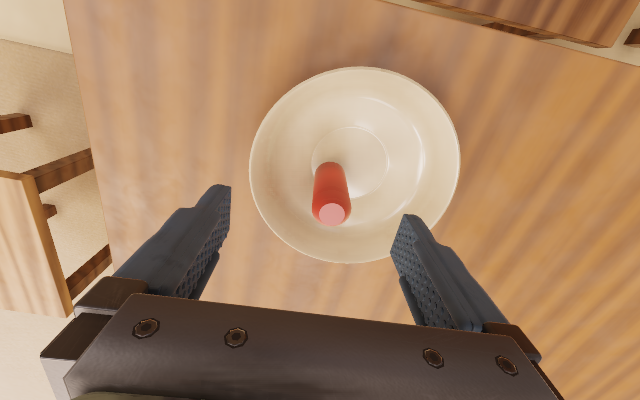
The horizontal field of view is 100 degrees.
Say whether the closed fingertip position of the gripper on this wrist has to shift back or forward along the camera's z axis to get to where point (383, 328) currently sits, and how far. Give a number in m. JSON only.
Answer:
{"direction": "back", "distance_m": 0.089}

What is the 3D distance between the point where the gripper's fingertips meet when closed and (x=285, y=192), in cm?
12.6

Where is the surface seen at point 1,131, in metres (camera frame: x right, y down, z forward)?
(-1.063, -0.229, 0.897)

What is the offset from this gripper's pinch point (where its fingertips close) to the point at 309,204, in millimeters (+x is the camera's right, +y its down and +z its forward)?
(-9, -7, 131)

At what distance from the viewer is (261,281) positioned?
354mm

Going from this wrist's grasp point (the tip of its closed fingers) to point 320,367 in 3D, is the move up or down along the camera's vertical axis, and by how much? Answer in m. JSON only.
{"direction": "down", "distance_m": 0.021}

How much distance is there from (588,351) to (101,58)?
721mm

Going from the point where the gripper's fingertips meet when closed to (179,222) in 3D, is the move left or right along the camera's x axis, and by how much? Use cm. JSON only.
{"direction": "left", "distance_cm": 5.2}

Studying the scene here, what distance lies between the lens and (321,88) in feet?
0.703

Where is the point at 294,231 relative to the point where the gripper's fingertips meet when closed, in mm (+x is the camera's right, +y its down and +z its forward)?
(-23, 20, 119)

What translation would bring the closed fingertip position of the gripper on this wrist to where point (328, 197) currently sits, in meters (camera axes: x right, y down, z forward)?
(0.009, -0.014, 0.052)

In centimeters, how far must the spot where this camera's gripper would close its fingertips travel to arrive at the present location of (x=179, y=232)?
7.4

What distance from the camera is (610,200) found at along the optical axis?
29.3 cm

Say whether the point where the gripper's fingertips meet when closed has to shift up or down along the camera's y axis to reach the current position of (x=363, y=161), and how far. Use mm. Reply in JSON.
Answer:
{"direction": "up", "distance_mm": 51}

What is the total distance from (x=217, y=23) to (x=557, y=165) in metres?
0.351

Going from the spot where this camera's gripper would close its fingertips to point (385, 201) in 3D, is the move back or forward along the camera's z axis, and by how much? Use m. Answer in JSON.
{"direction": "forward", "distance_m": 0.130}

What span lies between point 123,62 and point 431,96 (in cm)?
26.3

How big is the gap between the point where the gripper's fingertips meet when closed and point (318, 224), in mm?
137

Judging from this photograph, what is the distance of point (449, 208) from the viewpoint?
300 millimetres

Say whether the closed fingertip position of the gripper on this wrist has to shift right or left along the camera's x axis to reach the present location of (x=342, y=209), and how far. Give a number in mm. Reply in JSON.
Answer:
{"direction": "right", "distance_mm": 20}
